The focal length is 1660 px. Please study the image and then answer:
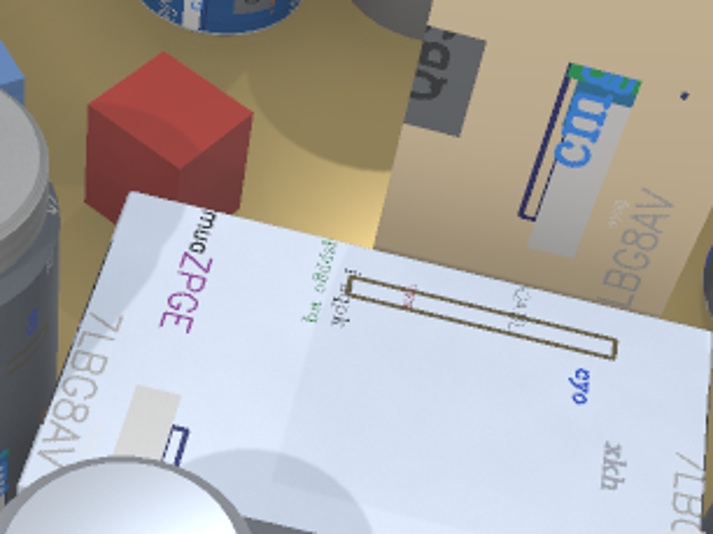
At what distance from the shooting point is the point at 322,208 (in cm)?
55.5

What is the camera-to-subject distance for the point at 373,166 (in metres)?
0.571

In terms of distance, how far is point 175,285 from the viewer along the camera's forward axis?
1.451ft

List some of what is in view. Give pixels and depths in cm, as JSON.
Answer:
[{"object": "box", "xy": [588, 73], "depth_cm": 42.6}]

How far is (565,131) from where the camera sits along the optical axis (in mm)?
443

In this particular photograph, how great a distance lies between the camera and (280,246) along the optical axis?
45.6 centimetres

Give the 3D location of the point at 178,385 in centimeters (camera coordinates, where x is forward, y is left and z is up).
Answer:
(42.2, 4.5, -3.0)

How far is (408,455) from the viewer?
0.419m

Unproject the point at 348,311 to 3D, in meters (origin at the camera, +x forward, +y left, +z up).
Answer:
(0.445, 0.002, -0.012)

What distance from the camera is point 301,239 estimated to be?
459 millimetres

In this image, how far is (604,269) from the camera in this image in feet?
1.576
